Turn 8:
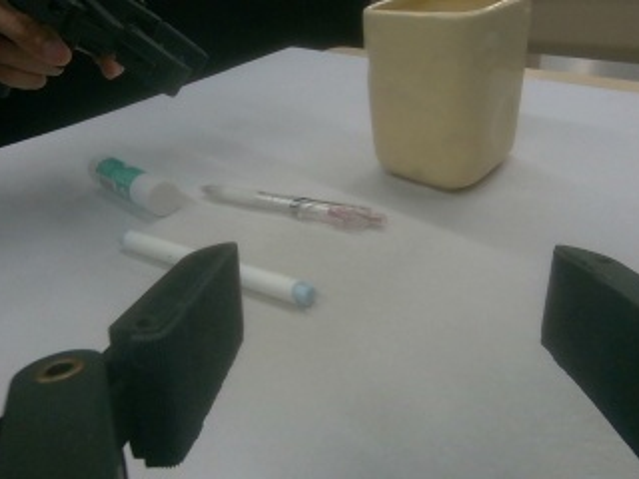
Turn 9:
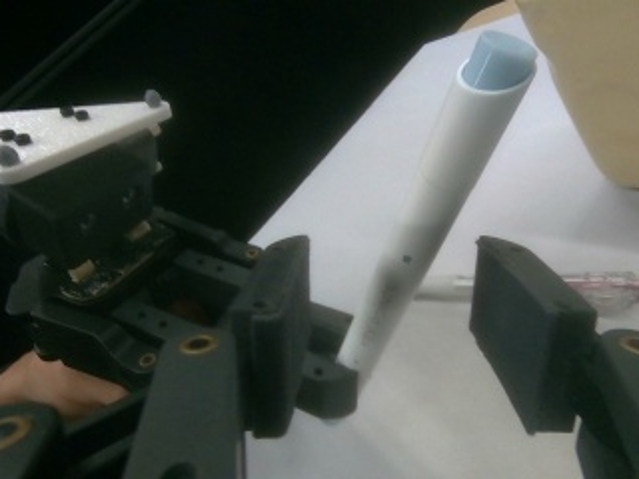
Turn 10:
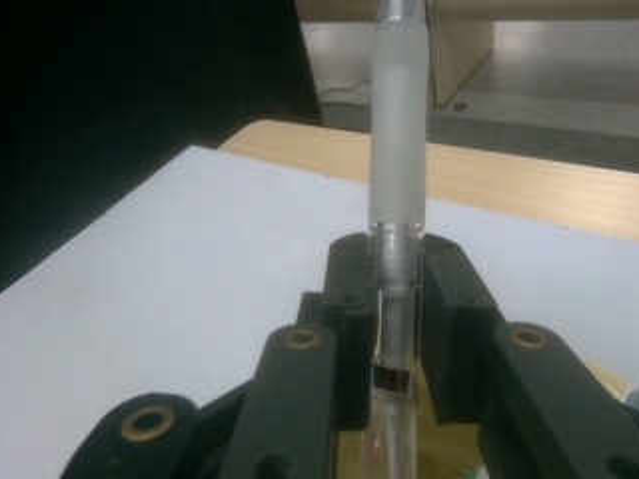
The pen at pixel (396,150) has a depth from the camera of 9.1 centimetres.
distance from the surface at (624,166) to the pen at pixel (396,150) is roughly 148.2 centimetres
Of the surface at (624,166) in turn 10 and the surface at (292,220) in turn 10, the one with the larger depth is the surface at (624,166) in turn 10.
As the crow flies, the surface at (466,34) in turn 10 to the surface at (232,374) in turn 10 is 183.3 centimetres.
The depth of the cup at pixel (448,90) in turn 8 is 24.3 centimetres.
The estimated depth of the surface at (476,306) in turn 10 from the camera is 7.3 centimetres.
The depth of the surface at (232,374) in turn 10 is 26.8 centimetres.
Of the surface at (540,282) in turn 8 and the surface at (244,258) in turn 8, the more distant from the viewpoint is the surface at (244,258) in turn 8.
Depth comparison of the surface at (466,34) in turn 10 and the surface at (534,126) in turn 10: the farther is the surface at (466,34) in turn 10.
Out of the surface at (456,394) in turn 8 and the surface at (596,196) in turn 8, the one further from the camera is the surface at (596,196) in turn 8.
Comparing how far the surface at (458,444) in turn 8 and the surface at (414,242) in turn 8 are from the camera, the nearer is the surface at (458,444) in turn 8.
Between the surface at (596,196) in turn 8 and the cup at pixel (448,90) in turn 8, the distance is 12.0 centimetres.
